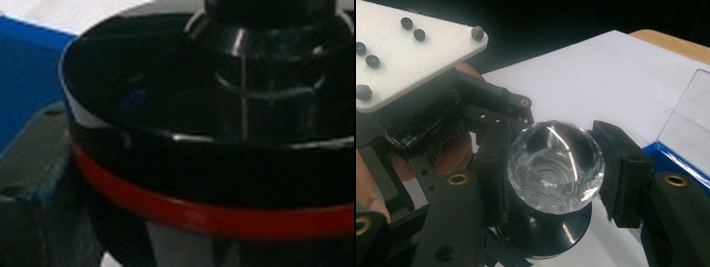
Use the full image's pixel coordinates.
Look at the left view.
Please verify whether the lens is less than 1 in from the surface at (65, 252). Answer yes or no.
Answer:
No.
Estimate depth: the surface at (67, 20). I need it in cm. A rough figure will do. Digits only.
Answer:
27
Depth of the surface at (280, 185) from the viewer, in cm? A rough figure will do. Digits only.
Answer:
6
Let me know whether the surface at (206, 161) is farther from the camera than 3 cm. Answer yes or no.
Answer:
Yes.
